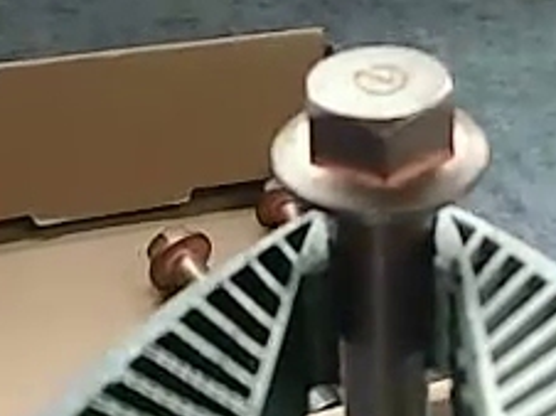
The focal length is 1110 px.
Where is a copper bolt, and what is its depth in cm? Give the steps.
Pixel: (178, 252)
Endpoints: (148, 276), (207, 236)
Size in the image = √((207 − 148)² + (276 − 236)²) = 71 px
True size ≈ 2.1 cm
Distance from the camera = focal length × true size ÷ size in the image = 1110 × 2.1 ÷ 71 = 32.8 cm
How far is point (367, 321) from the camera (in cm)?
12.0
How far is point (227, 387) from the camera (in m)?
0.100
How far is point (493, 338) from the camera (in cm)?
10.3
